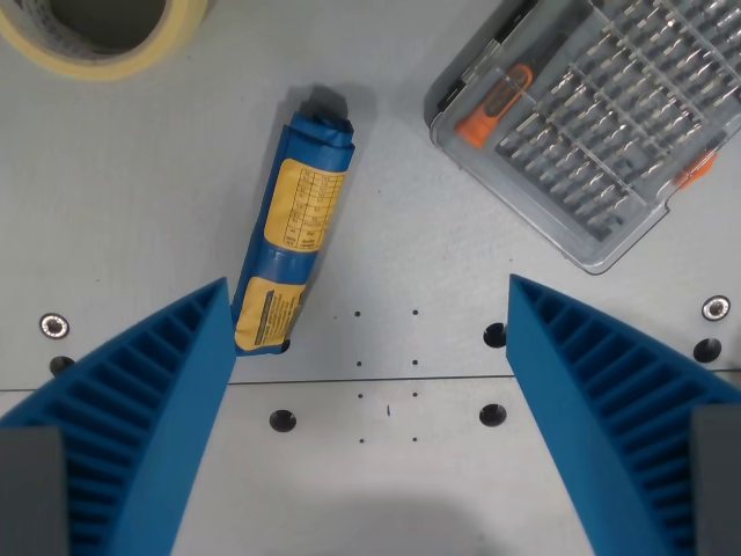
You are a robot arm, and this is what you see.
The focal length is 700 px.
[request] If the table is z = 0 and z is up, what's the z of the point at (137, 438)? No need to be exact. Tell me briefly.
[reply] It's 30 cm up.
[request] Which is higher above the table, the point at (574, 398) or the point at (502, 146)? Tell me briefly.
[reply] The point at (574, 398) is higher.
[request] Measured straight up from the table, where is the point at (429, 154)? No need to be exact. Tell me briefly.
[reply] It's 0 cm up.
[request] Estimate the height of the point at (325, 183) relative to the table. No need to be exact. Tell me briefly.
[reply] It's 3 cm up.
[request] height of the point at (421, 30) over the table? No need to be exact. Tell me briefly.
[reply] It's 0 cm up.
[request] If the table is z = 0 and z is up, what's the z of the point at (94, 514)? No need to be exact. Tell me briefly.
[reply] It's 31 cm up.
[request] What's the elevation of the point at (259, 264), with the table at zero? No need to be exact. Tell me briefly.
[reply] Its height is 3 cm.
